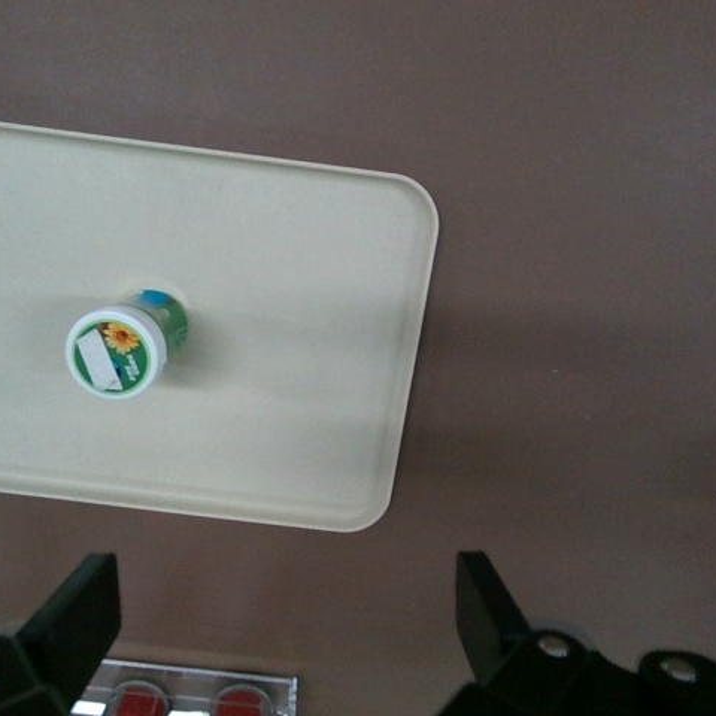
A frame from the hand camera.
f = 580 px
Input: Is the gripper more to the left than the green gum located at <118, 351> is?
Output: nope
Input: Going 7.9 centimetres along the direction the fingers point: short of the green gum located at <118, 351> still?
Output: yep
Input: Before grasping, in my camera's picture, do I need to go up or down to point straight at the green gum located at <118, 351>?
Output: up
